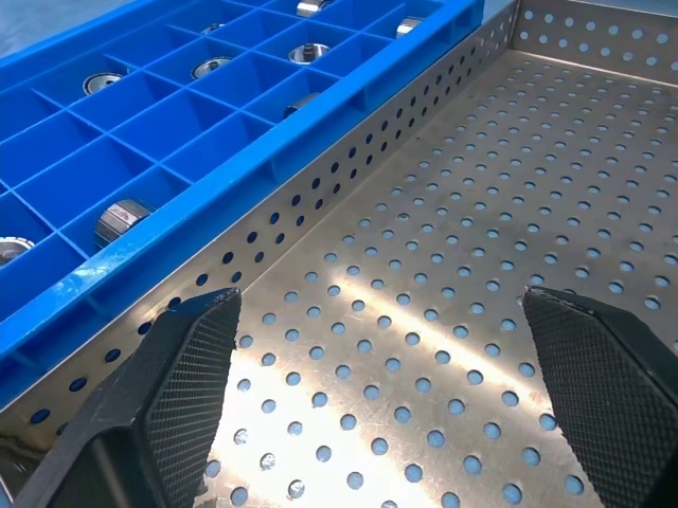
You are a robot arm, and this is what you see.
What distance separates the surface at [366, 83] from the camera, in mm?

237 millimetres

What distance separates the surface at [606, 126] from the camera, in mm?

290 millimetres

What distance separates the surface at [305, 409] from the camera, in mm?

188 millimetres

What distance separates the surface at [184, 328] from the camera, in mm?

72 millimetres

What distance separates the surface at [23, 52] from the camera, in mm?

294 millimetres

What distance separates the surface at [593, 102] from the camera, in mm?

307 millimetres

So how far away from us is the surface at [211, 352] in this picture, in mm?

80 millimetres

